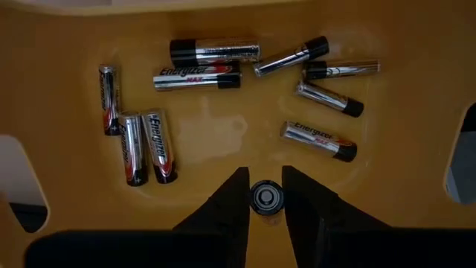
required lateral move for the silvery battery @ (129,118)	left
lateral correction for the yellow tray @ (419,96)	right: 0.082 m
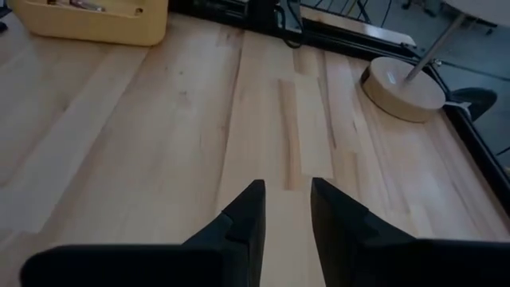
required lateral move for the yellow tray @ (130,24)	left
